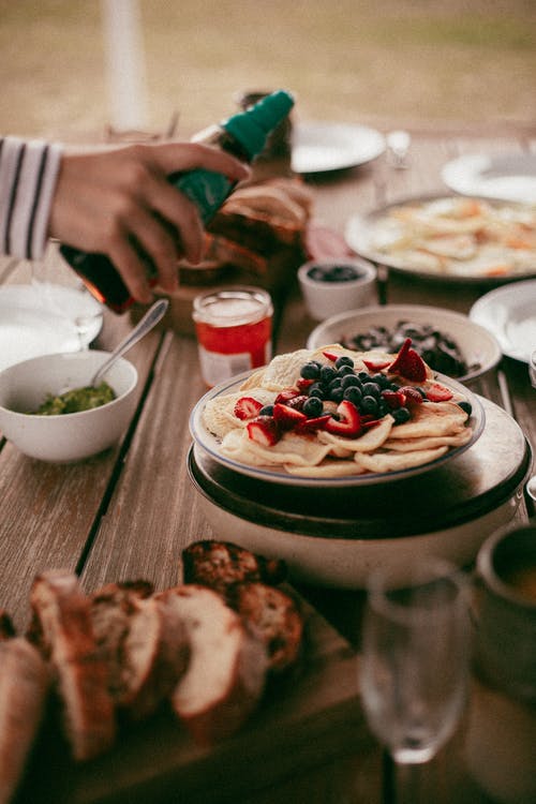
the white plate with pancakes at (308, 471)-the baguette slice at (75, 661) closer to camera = the baguette slice
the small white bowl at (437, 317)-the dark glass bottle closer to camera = the dark glass bottle
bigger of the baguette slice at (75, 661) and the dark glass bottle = the dark glass bottle
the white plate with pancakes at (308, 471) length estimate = 22.6 cm
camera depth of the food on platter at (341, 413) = 103.3 cm
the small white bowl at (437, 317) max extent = 19.8 cm
